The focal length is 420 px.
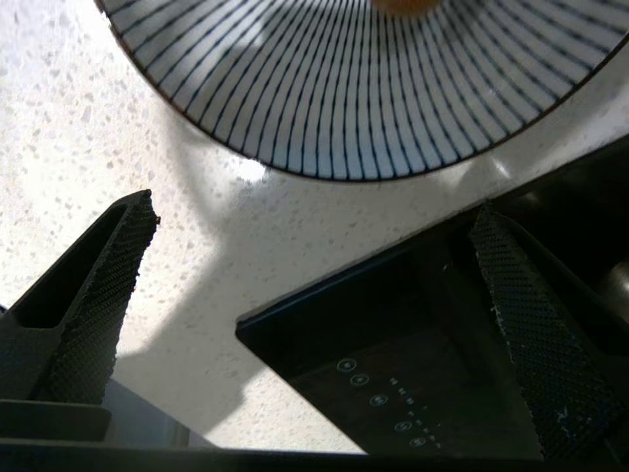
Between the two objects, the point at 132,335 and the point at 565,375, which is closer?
the point at 565,375

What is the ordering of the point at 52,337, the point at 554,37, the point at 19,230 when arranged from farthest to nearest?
the point at 19,230 > the point at 554,37 > the point at 52,337

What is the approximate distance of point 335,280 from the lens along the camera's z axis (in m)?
0.24

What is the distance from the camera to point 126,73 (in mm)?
158

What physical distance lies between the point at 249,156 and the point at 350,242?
3.47 inches

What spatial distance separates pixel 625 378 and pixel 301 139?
0.12 metres

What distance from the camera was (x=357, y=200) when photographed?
0.689 ft

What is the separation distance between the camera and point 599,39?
146mm

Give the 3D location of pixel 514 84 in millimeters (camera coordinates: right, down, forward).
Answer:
(71, -54, 159)

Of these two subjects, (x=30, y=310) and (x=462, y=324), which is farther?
(x=462, y=324)

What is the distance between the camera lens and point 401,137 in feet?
0.56

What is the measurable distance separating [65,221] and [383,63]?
16.3cm

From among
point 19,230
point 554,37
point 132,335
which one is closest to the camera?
point 554,37

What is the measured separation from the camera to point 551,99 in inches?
6.14

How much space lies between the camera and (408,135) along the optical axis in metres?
0.17

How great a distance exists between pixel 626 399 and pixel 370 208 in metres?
0.15

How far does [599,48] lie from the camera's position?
147mm

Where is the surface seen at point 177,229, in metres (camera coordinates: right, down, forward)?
(-0.070, -0.003, 0.209)

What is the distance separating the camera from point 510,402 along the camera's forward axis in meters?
0.32

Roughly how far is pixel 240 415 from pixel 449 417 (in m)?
0.16

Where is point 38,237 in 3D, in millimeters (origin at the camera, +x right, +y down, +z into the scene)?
(-141, 1, 203)

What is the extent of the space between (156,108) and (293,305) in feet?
0.43

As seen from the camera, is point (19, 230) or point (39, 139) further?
point (19, 230)
